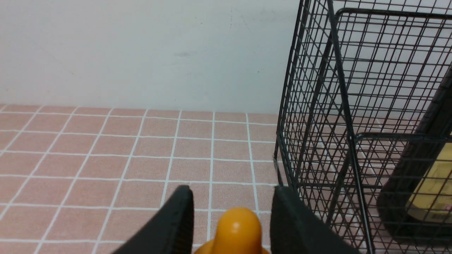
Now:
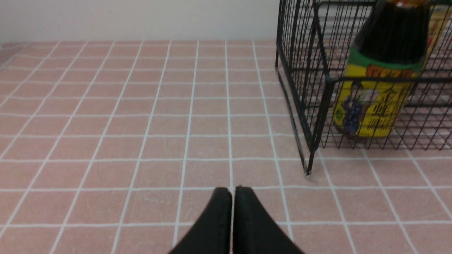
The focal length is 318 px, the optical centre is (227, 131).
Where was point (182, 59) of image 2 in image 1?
[156, 139]
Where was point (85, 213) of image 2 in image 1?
out of view
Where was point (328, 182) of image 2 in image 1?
out of view
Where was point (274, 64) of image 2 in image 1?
[273, 155]
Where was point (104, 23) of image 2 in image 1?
[63, 86]
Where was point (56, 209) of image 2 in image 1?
out of view
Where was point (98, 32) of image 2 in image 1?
[56, 96]
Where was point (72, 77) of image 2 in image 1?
[4, 164]
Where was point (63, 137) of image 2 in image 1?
out of view
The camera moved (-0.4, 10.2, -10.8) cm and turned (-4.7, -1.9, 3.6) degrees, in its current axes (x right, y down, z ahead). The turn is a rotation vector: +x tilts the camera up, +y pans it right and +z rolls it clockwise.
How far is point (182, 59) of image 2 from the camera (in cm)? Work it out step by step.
In image 1: (156, 139)
Lens distortion: small
With the camera's turn undone = (156, 139) rotated by (4.7, 1.9, -3.6) degrees = (167, 117)
Parallax in y = 117 − 59 = 58 px
Pixels from centre = 117 − 131 = -14 px
Depth = (focal length × move down − pixels from centre × move ahead) ÷ parallax = (318 × 10.2 − (-14) × (-10.8)) ÷ 58 = (3243.6 − 151.2) ÷ 58 = 3092.4 ÷ 58 = 53.3 cm
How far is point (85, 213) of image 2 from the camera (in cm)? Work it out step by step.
In image 1: out of view, so can't triangulate
Estimated depth ≈ 28.5 cm
